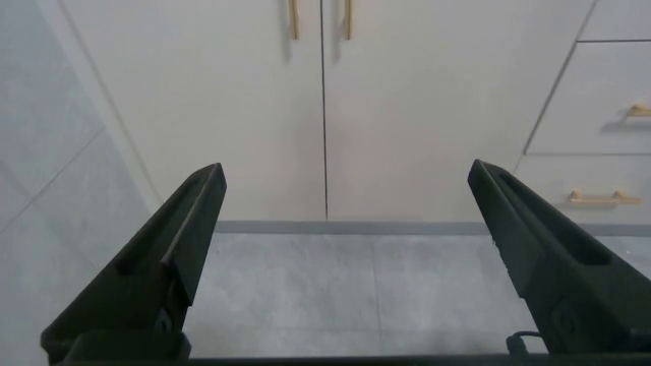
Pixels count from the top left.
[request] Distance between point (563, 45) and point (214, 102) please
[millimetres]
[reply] Roughly 616 millimetres in a straight line.
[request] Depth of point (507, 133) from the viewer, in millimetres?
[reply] 668 millimetres, roughly.
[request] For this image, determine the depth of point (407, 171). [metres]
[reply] 0.745 metres from the camera.
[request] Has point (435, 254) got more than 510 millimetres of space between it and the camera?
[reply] Yes.
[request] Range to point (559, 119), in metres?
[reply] Its depth is about 0.644 metres.
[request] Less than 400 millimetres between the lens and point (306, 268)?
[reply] No.
